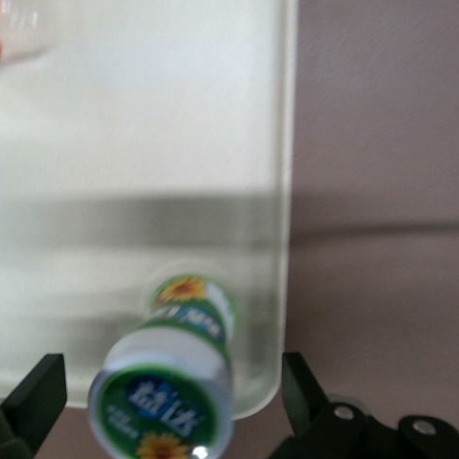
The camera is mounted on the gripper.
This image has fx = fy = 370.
Query: Figure out whether the large cream-beige plastic tray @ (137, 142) lies left or right of the hand.
A. right B. left
Result: B
Query: What is the depth gap between the gripper fingertips and the large cream-beige plastic tray, along the approach direction only?
A. 3.3 centimetres B. 8.1 centimetres C. 5.2 centimetres D. 12.7 centimetres
Result: C
